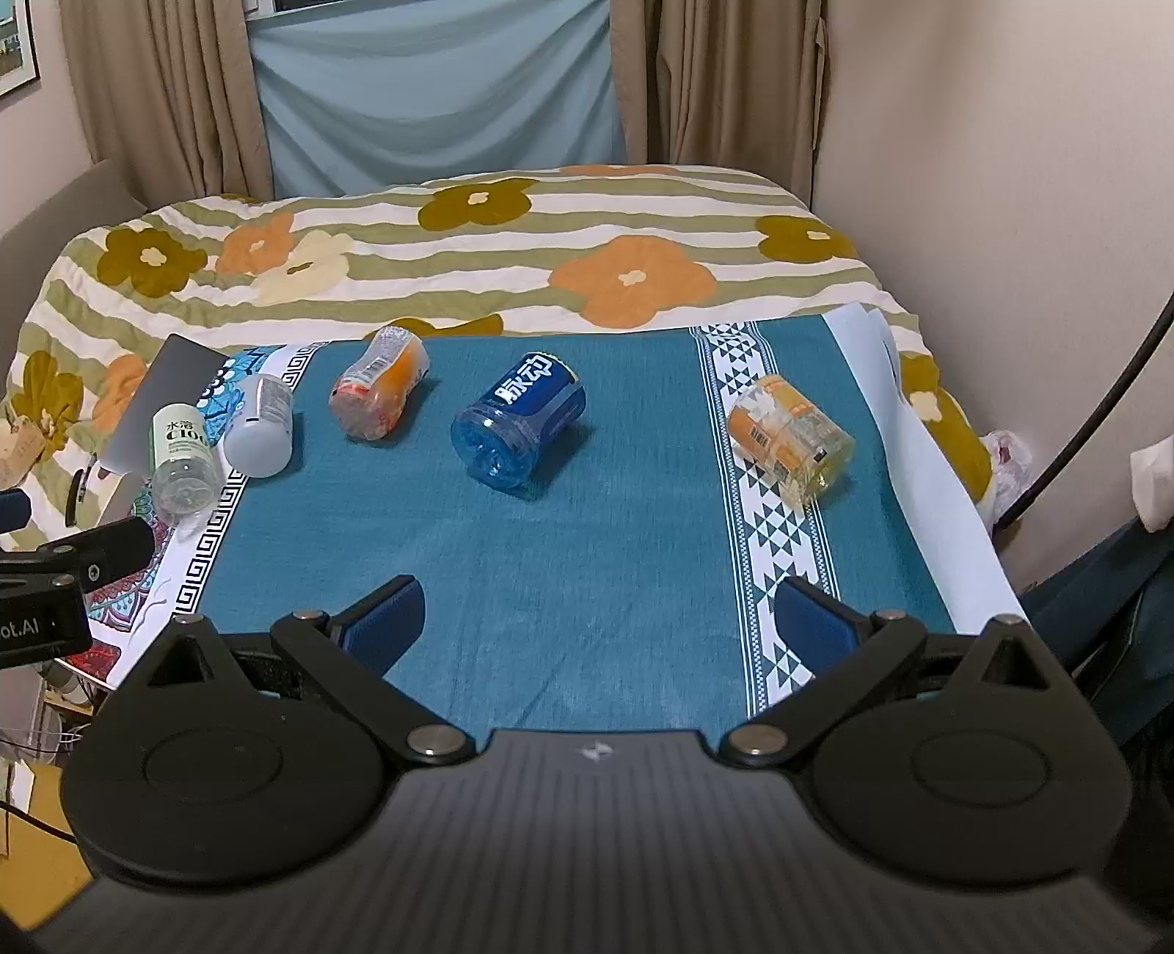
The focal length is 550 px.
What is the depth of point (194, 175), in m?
1.198
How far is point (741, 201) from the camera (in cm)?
115.2
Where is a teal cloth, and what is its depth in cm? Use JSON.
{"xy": [588, 558], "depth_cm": 35.6}
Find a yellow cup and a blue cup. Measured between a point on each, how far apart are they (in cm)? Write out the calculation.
Yellow cup: pixel (793, 437), depth ≈ 35.0 cm
Blue cup: pixel (518, 423), depth ≈ 36.0 cm
Difference across the image ≈ 18.3 cm
Depth difference = 36.0 − 35.0 = 1.0 cm
Straight-line distance = √(difference across the image² + depth difference²) = √(18.3² + 1.0²) = 18.3 cm
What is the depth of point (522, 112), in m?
1.408
